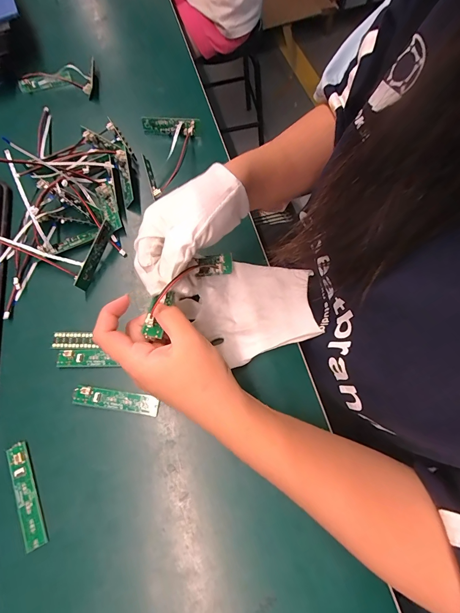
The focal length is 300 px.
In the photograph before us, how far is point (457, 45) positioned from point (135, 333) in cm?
26.7

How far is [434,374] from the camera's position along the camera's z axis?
0.628 feet

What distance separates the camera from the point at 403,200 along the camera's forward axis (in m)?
0.199

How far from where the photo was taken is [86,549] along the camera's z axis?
0.822ft

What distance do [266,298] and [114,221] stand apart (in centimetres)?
20.4

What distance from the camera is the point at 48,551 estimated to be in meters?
0.249

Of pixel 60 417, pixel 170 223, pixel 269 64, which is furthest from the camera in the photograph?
pixel 269 64

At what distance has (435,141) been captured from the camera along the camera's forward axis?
0.568 ft

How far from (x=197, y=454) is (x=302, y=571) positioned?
4.52 inches

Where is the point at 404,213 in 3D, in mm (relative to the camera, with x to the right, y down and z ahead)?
(113, -61, 202)

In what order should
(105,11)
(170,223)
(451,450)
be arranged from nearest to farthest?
1. (451,450)
2. (170,223)
3. (105,11)

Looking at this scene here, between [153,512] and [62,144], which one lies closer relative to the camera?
[153,512]

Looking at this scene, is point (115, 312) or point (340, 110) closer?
point (115, 312)

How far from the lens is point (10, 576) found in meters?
0.242

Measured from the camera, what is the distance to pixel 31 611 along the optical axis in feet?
0.774

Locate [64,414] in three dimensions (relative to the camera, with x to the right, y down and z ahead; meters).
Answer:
(-0.160, 0.103, 0.290)

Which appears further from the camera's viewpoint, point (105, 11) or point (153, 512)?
point (105, 11)

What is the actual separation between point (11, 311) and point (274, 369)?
28.7cm

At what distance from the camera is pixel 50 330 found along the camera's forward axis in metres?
0.319

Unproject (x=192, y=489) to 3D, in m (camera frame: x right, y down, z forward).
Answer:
(-0.033, 0.155, 0.267)

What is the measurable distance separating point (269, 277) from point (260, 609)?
27.4cm

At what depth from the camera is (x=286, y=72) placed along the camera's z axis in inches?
58.20

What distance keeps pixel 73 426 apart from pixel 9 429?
61 mm
